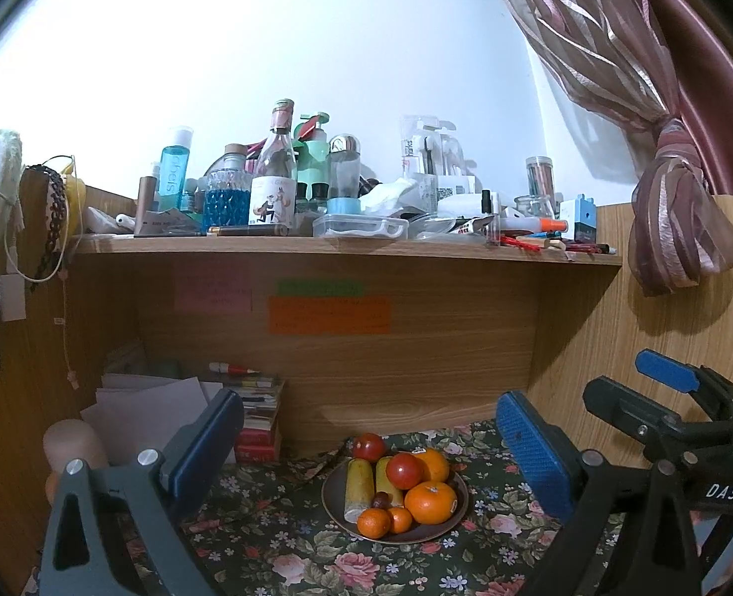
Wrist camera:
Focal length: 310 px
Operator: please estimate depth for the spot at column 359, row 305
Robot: approx. 513 mm
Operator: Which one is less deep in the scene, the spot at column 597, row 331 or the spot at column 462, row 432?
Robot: the spot at column 597, row 331
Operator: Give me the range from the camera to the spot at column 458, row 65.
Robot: approx. 499 mm
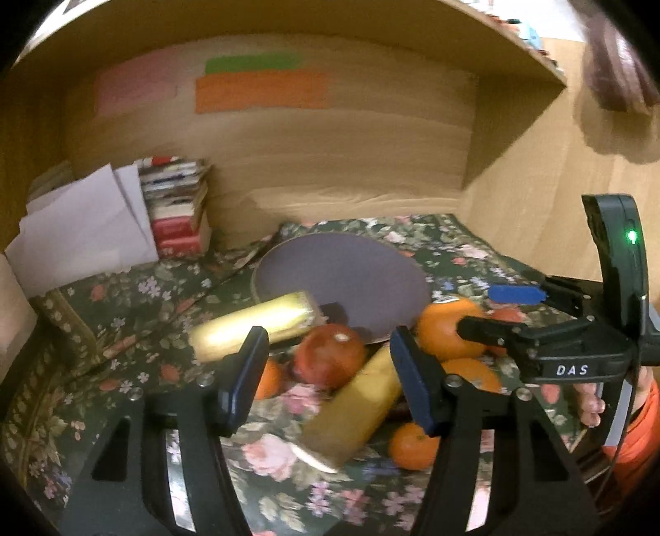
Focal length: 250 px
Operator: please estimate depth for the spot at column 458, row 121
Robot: approx. 401 mm
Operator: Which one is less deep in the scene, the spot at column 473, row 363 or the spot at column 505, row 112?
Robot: the spot at column 473, row 363
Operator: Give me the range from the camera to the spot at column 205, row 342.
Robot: approx. 178 mm
